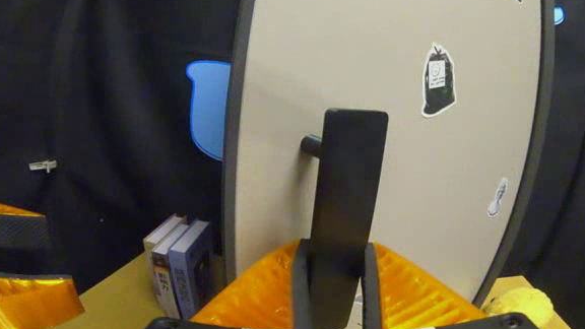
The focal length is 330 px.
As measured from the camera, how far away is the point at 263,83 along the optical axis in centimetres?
15.2

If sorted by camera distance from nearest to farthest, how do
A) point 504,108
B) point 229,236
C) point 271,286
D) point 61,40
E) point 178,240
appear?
1. point 271,286
2. point 229,236
3. point 504,108
4. point 178,240
5. point 61,40

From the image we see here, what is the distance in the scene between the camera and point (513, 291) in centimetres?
64.4

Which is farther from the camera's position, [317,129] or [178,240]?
[178,240]

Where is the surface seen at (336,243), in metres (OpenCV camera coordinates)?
(0.018, 0.038, 0.134)

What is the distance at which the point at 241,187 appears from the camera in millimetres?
154

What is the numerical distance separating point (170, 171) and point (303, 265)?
0.853 m

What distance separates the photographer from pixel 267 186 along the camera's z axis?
6.31 inches

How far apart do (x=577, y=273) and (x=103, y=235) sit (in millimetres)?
1697

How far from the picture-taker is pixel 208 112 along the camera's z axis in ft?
2.777

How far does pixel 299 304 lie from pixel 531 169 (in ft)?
1.200

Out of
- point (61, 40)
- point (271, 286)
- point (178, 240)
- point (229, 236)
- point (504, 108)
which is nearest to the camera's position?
point (271, 286)

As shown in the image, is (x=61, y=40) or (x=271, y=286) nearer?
(x=271, y=286)

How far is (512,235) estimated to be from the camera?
35.2 cm

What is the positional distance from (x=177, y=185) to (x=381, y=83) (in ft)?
2.763

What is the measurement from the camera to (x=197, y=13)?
77.3 cm

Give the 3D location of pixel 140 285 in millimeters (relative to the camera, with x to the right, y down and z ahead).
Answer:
(-415, 395, 768)

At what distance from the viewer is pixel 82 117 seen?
2.825 feet

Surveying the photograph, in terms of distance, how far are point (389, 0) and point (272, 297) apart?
191 millimetres

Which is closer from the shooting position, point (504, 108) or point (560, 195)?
point (504, 108)

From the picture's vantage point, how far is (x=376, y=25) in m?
0.170

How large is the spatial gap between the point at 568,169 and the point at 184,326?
4.169 feet

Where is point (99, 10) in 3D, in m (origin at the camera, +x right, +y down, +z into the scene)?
(-0.612, -0.475, 0.757)
